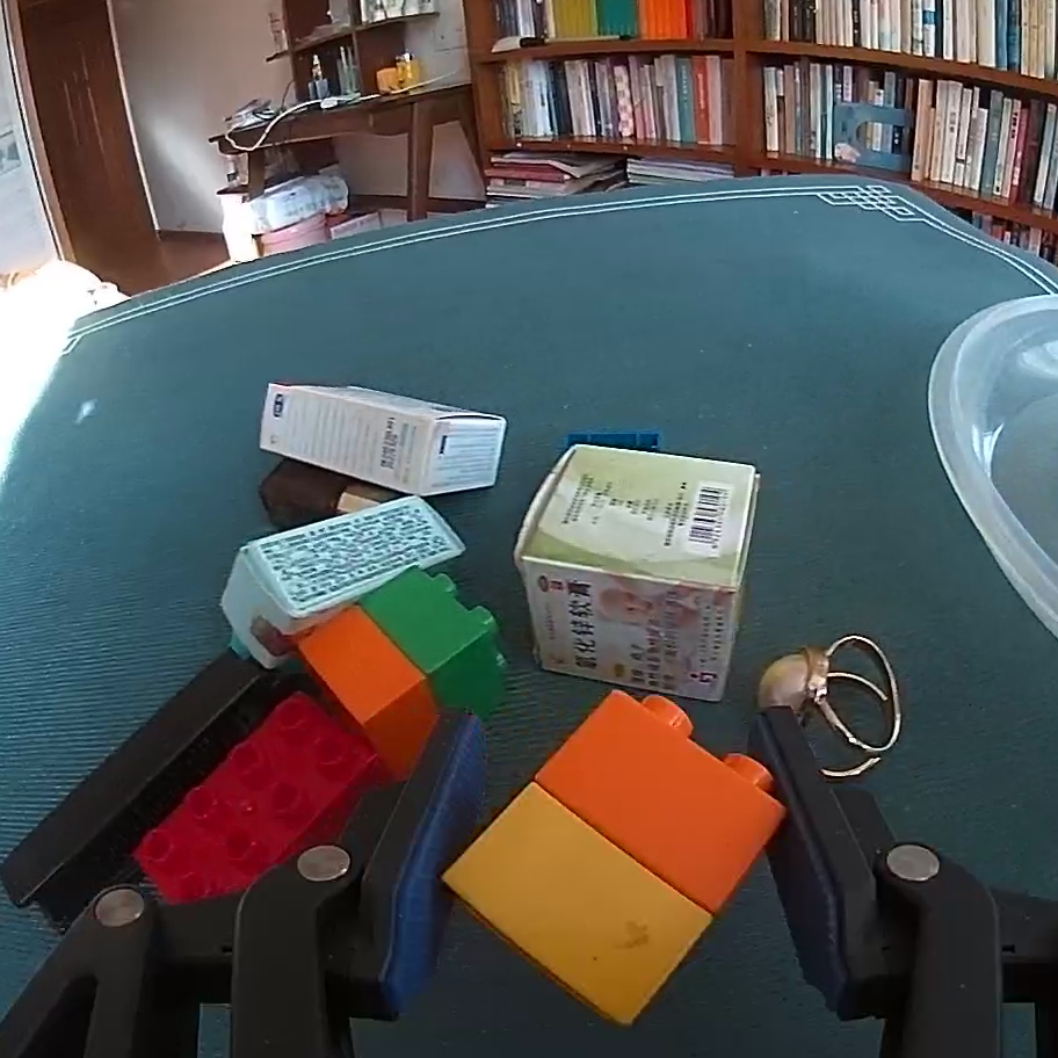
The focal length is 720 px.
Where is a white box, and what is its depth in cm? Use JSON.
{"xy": [412, 446], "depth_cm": 20.4}
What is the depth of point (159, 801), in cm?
13.8
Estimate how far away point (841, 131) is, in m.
1.188
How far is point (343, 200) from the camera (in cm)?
233.5
